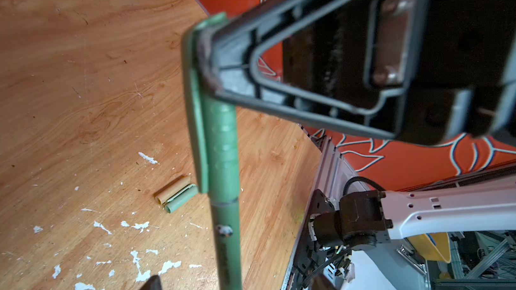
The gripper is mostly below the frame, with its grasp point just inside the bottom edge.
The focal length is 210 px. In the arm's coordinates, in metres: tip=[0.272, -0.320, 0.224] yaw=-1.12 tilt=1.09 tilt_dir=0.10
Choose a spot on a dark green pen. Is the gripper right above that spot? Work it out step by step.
Dark green pen: at (223, 178)
Where the gripper would land: (234, 286)
Error right in the picture ≈ -0.024 m
Error up in the picture ≈ 0.031 m
Picture right, in the arm's axes = (cos(yaw), sin(yaw)) = (cos(-1.12), sin(-1.12)) = (0.436, -0.900)
Picture up, in the arm's axes = (-sin(yaw), cos(yaw)) = (0.900, 0.436)
Move = error right * picture right + error up * picture up = -0.024 * (0.436, -0.900) + 0.031 * (0.900, 0.436) = (0.017, 0.035) m
New position = tip + move = (0.272, -0.320) + (0.017, 0.035) = (0.289, -0.285) m
Distance to move = sqrt(0.017^2 + 0.035^2) = 0.039 m
Lined up (within 0.02 m)? 0.039 >= 0.02, so no
